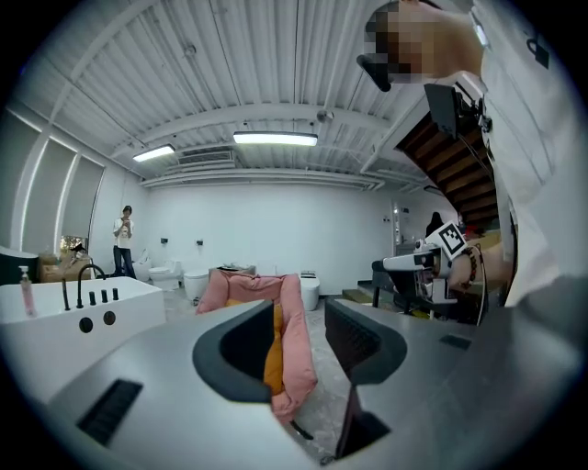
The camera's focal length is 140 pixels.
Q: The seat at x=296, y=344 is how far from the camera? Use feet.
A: About 1.8 feet
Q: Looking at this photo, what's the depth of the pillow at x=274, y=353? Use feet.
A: About 1.7 feet
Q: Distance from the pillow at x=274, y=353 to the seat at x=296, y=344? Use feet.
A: About 0.4 feet
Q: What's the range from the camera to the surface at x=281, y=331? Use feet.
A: About 2.3 feet
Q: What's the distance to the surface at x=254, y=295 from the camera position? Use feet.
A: About 2.9 feet
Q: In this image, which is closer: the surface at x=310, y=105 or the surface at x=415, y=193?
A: The surface at x=310, y=105
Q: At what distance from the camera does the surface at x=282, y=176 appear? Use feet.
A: About 8.7 feet
